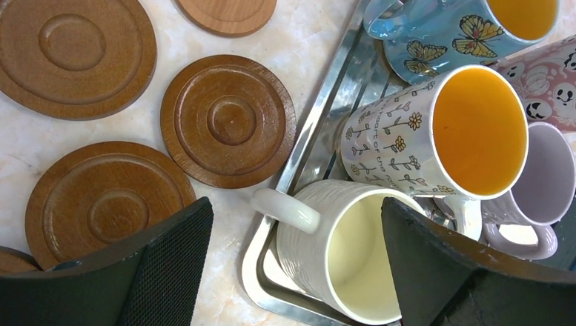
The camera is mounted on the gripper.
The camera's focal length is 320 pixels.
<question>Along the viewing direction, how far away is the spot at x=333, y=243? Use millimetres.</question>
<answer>Approx. 273 mm</answer>
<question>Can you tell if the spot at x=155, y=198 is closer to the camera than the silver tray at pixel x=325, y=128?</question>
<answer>Yep</answer>
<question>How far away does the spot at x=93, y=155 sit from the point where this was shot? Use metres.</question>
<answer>Approx. 0.227 m</answer>
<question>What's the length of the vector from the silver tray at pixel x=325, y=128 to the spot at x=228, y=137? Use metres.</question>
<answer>Approx. 0.091 m</answer>
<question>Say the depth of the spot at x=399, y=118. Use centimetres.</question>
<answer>Approx. 21.4 cm</answer>
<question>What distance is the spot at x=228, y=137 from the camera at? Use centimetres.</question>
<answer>Approx. 26.5 cm</answer>
